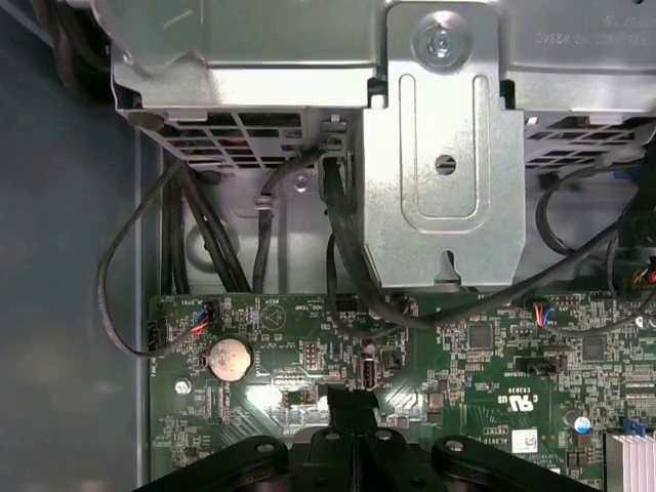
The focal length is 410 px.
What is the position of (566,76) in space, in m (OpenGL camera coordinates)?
(0.074, 0.054, -0.124)

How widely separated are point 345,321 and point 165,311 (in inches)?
3.47

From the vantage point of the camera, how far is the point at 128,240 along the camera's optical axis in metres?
0.180

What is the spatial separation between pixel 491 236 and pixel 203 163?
134 millimetres

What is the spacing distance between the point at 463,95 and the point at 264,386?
155 millimetres

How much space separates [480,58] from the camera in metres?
0.120

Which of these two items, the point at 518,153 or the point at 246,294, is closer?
the point at 518,153

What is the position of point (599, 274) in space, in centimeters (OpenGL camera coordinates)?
(14.7, -1.2, -21.7)

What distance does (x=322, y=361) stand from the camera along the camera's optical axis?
200 mm

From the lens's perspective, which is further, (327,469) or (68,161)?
(68,161)

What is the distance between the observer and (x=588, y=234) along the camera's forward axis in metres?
0.219

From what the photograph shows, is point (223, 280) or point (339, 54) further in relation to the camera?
point (223, 280)

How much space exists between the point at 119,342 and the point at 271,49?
12.3 cm

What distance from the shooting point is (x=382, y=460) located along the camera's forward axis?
9.5 centimetres

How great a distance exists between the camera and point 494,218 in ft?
0.392

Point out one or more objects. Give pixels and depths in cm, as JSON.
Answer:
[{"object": "coin battery", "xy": [228, 358], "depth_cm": 19.2}, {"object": "metal drive cage", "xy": [441, 153], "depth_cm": 11.9}]

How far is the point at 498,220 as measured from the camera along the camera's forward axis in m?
0.119

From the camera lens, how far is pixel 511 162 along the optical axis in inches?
4.71
